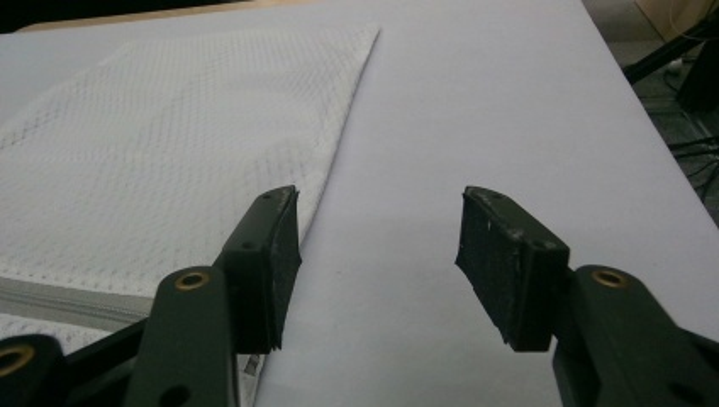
- Who is nearer to the camera, the spot at pixel (x=428, y=223) or the bag at (x=172, y=143)?
- The spot at pixel (x=428, y=223)
- how far is it the spot at pixel (x=248, y=109) to the bag at (x=172, y=143)
Roughly is fine.
- ~57 millimeters
- what is distance of the spot at pixel (x=652, y=141) to the camera
Roughly is fine.
- ~181 millimeters
